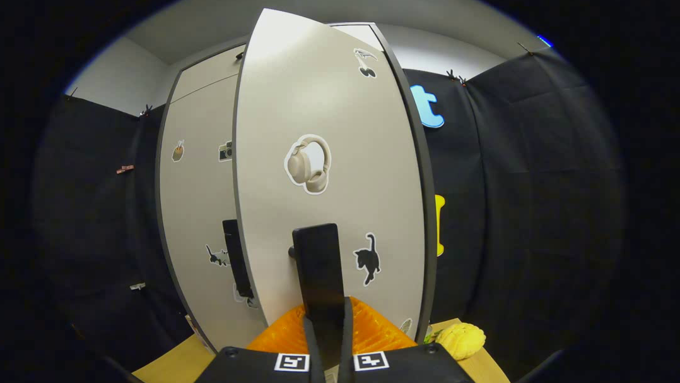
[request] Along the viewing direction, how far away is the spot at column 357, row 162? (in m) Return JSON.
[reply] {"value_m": 0.142}
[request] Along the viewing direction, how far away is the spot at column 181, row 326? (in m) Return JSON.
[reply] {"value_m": 0.258}
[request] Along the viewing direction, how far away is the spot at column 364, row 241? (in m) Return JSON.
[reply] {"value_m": 0.139}
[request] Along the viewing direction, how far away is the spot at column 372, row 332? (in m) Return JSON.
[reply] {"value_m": 0.078}
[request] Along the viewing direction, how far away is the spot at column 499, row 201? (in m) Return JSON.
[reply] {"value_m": 0.646}
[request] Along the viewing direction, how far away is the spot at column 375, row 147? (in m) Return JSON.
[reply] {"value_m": 0.152}
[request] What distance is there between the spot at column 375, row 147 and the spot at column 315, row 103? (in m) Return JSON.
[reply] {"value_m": 0.059}
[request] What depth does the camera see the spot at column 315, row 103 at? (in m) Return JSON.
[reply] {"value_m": 0.131}
